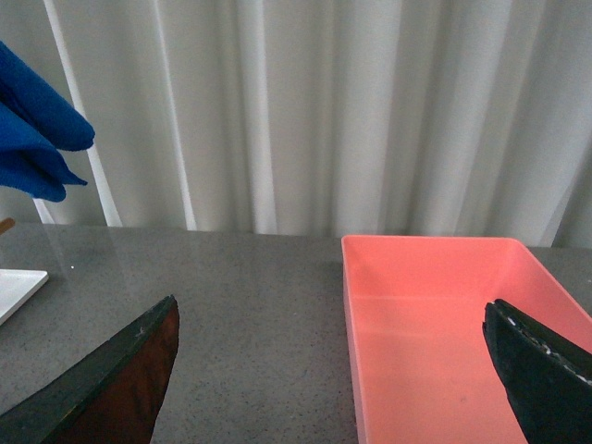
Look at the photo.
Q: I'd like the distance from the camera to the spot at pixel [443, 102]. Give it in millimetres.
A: 588 millimetres
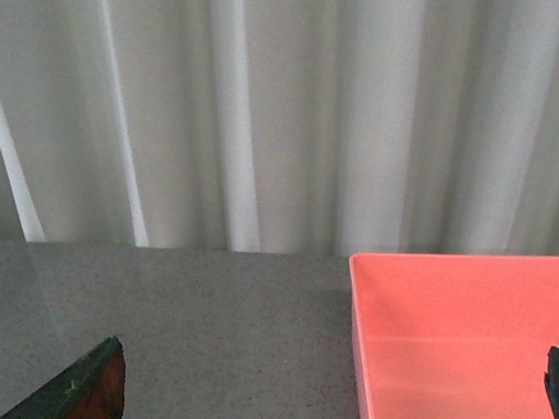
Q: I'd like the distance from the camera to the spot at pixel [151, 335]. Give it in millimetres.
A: 559 millimetres
